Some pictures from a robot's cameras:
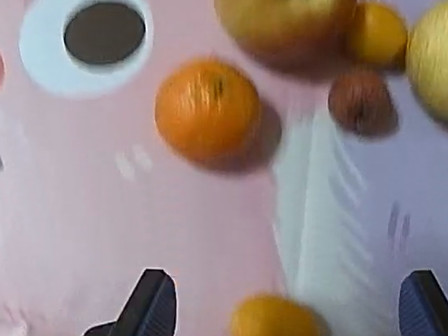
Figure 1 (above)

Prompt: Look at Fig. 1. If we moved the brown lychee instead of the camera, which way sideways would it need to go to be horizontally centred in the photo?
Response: left

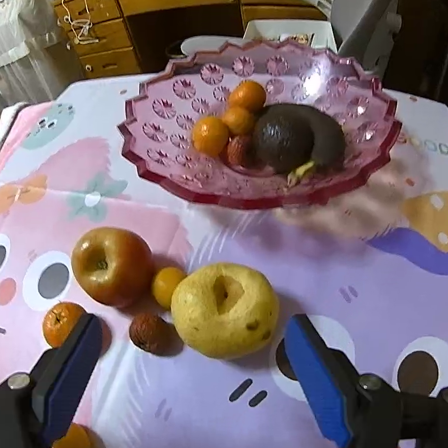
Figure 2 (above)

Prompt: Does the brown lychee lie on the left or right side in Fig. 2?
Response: left

